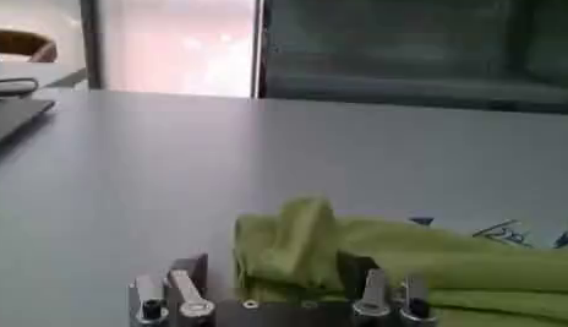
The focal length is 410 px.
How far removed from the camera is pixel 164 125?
466 millimetres

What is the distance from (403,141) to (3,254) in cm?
40.8

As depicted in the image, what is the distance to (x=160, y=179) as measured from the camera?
33.4cm

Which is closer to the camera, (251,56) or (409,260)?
(409,260)

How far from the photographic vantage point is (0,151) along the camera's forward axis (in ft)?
1.168

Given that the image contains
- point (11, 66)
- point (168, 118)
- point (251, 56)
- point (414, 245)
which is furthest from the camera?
point (251, 56)

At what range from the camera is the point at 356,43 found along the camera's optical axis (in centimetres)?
149.7

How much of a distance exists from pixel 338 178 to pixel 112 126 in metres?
0.262

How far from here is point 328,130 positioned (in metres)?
0.497

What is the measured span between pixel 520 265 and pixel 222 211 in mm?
189

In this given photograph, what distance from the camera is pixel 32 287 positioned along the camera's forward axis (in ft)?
0.659

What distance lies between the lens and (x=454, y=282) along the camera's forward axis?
235 mm

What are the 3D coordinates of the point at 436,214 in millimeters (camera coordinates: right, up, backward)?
(115, -39, -318)

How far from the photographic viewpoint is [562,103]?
127.6 centimetres

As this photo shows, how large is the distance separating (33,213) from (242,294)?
0.164 meters

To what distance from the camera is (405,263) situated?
0.241 m

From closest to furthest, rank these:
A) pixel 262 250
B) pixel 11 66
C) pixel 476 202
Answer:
pixel 262 250 → pixel 476 202 → pixel 11 66

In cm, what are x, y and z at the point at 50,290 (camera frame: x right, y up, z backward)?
(-12.2, -6.7, -20.0)

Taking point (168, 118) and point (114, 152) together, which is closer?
point (114, 152)

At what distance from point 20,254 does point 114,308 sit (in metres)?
0.079

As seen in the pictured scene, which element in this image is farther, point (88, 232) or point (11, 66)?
point (11, 66)

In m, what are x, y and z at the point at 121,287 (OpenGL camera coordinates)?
(-0.087, -0.066, -0.209)

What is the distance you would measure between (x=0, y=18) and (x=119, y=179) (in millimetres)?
1782
